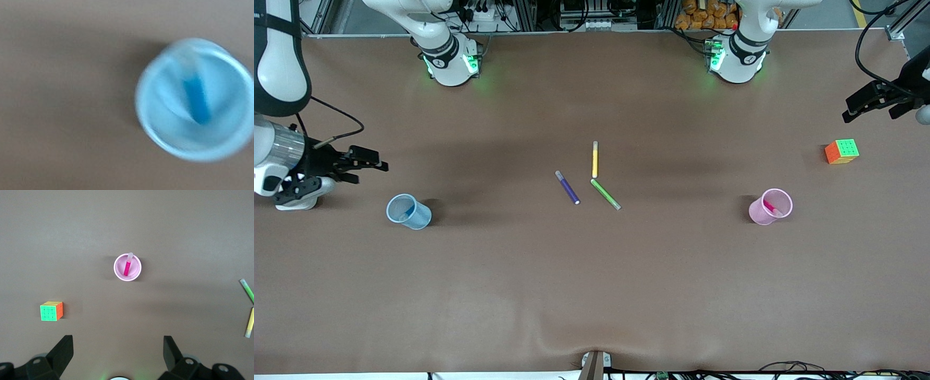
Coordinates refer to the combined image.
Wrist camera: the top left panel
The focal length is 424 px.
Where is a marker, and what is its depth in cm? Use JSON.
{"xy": [198, 98], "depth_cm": 37.3}
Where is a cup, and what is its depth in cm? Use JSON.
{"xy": [160, 123], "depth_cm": 37.5}
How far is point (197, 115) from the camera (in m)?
0.400
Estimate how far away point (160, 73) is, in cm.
42.0
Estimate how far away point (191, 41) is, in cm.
41.2
